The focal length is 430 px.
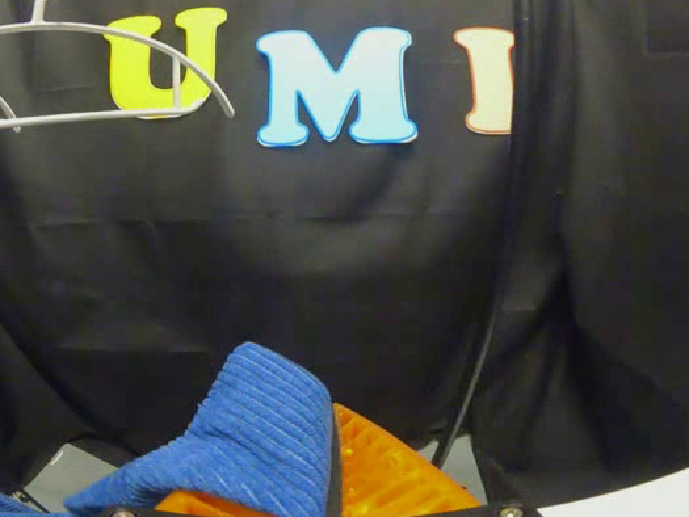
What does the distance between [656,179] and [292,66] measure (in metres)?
0.836

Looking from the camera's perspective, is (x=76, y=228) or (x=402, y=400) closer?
(x=76, y=228)

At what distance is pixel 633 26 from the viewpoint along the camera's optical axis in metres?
0.633

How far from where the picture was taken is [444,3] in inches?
31.14

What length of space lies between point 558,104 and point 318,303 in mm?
793

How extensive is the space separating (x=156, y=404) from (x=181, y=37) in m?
1.083

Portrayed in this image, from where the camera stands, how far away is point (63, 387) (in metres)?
0.949

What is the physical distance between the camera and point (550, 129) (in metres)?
0.882

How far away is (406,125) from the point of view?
87.1 centimetres

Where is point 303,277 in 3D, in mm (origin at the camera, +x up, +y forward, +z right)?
(-49, 927, -89)

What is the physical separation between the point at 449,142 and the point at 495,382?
0.810 metres

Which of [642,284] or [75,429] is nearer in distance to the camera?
[642,284]

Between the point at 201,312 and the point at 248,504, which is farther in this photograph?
the point at 201,312

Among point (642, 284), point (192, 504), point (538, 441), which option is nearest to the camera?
point (192, 504)

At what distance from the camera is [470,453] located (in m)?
1.209

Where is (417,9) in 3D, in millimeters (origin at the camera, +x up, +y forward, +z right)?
(640, 797, 181)

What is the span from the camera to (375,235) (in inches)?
36.71

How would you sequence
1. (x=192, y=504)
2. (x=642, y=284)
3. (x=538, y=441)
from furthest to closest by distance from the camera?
(x=538, y=441), (x=642, y=284), (x=192, y=504)

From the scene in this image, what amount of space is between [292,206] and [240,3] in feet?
1.875

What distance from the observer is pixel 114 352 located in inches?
36.15

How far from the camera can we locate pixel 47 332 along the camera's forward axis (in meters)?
0.870

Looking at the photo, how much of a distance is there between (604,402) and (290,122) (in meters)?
1.028

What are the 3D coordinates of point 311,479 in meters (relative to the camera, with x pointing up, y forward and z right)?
(-0.066, 0.095, -0.007)
